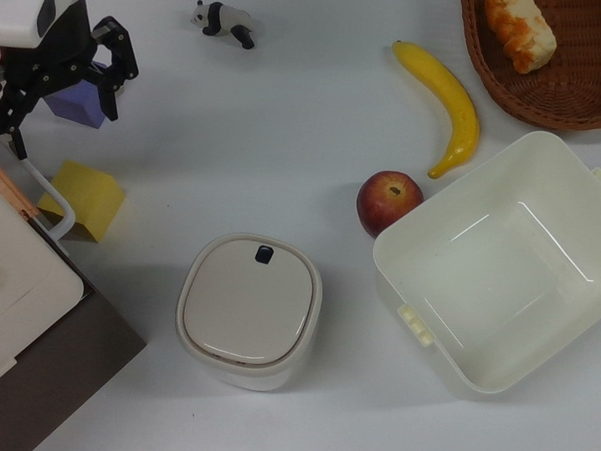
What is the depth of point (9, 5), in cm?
52.8
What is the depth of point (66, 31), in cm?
60.0
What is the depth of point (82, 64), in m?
0.660
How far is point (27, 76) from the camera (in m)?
0.634
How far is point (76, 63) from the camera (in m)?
0.651
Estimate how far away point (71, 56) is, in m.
0.619
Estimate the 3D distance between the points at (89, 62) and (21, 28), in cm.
14.7
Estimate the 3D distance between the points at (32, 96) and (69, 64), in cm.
4.1
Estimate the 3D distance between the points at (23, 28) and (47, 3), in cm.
2.9
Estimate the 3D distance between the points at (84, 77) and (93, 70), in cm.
1.0
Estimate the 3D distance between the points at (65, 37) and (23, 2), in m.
0.073
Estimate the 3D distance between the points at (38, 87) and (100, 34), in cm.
7.2
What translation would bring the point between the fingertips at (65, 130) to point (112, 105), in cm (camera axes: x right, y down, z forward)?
4.4, -2.5, 0.5
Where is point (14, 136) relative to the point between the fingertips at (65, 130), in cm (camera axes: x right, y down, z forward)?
-2.6, 0.8, -5.2
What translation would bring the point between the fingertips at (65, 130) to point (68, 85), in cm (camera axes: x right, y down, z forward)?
2.1, -3.8, -4.9
